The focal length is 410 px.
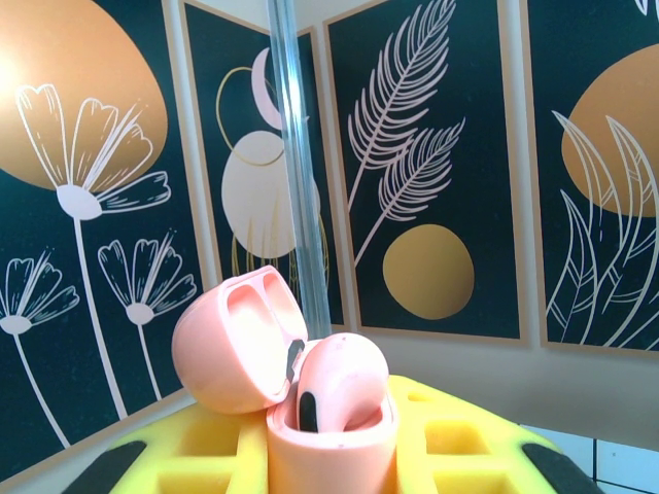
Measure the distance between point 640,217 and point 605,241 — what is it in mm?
53

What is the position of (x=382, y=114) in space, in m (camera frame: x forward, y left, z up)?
(0.759, -0.103, 0.251)

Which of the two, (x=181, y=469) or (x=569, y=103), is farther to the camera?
(x=569, y=103)

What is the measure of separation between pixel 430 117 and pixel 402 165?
96mm

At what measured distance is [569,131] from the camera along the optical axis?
60.0 centimetres

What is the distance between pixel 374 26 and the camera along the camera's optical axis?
74.1 centimetres

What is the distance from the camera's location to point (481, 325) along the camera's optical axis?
719mm

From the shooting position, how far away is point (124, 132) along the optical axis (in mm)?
569

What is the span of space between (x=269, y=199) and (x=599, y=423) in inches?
26.97

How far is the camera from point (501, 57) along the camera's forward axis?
0.634 meters

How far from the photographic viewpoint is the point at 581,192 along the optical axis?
1.984ft

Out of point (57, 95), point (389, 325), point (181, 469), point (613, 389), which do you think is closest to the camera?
point (181, 469)

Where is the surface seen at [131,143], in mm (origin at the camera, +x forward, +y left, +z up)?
(577, 280, 151)

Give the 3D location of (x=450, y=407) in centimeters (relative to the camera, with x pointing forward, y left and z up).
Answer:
(7.7, -2.4, -3.0)

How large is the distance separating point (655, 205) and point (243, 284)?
675 millimetres

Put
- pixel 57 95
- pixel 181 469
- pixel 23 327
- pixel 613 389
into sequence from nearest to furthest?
1. pixel 181 469
2. pixel 23 327
3. pixel 57 95
4. pixel 613 389

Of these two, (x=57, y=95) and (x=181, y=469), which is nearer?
(x=181, y=469)

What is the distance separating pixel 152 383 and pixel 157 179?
0.301 metres

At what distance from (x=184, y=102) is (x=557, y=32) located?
576 mm

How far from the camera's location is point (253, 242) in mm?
774

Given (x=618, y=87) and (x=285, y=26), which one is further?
(x=285, y=26)

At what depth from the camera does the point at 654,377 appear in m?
0.588

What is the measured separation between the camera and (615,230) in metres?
0.588
